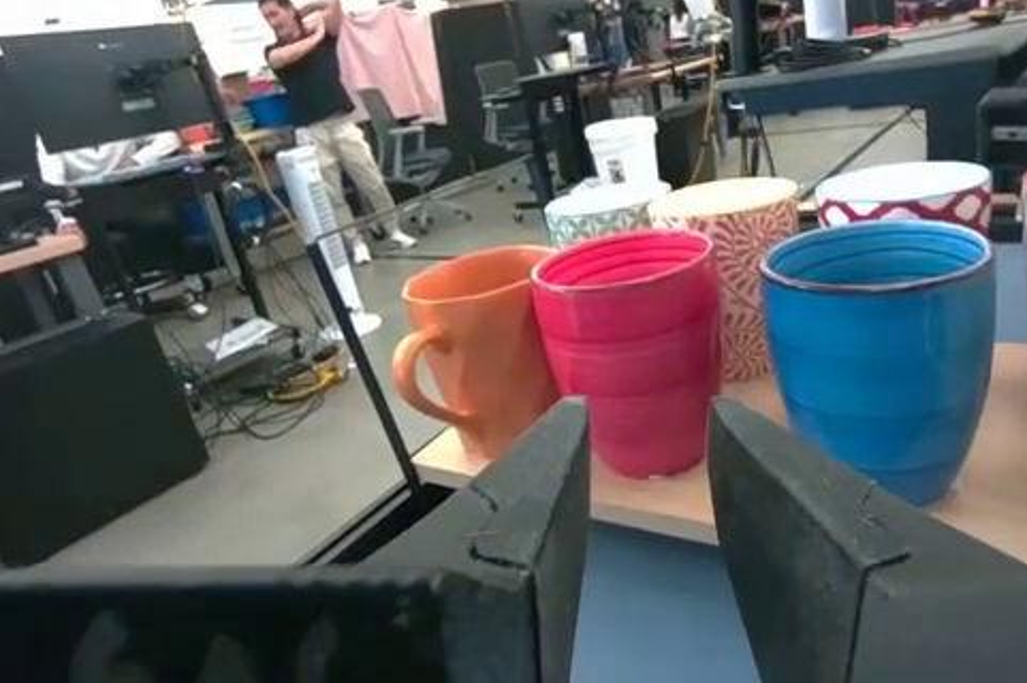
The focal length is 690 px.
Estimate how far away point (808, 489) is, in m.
0.073
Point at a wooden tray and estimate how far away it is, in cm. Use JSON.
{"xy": [1019, 502], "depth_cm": 27.4}
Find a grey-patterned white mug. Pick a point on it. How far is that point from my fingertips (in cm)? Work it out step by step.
Where the fingertips would meet: pixel (651, 426), depth ≈ 11.0 cm
Grey-patterned white mug: pixel (603, 210), depth ≈ 42.3 cm
Ahead = object depth - fingertip depth = 42.3 - 11.0 = 31.3 cm
Right of the fingertips ≈ 0.0 cm
Down from the fingertips ≈ -7.7 cm
Total distance = sqrt(ahead^2 + right^2 + down^2) = sqrt(31.3^2 + 0.0^2 + (-7.7)^2) = 32.2 cm
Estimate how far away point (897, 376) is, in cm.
24.2
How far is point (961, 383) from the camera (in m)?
0.248
